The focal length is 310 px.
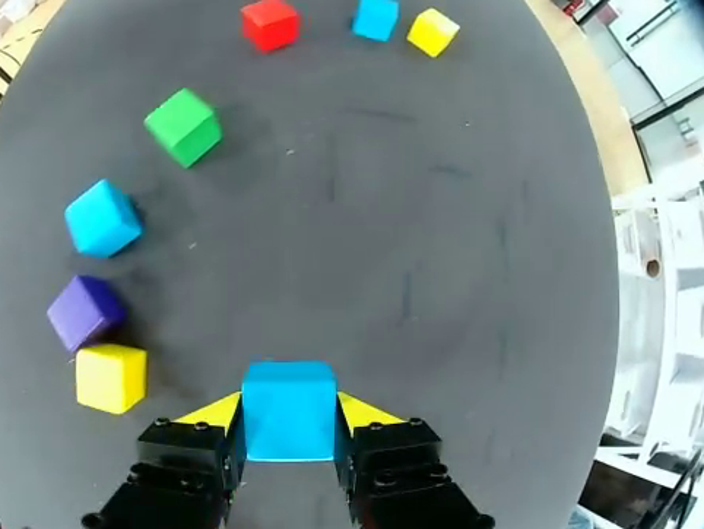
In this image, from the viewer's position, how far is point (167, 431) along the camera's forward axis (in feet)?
0.196

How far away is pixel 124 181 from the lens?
150 mm

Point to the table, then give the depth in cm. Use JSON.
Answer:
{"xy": [468, 237], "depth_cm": 19.8}

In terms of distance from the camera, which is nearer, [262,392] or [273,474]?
[262,392]

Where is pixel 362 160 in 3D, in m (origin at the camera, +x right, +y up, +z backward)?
(0.008, 0.066, -0.187)

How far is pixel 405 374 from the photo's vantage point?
0.578ft

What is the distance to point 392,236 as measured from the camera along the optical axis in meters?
0.185

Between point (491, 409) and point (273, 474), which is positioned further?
point (491, 409)

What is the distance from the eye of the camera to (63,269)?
0.433 feet

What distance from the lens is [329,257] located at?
174mm

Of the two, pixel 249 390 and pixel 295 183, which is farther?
pixel 295 183

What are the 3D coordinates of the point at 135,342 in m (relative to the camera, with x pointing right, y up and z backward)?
(-0.122, -0.044, -0.140)

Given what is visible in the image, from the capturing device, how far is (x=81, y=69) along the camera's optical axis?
0.146m

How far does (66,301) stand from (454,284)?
0.746 ft

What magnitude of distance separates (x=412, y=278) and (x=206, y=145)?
0.146 metres

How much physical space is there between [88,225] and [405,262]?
18.0 cm

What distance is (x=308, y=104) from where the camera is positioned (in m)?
0.185

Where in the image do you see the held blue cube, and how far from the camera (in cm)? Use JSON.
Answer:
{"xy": [289, 409], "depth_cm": 8.8}

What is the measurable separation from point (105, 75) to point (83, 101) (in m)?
0.029
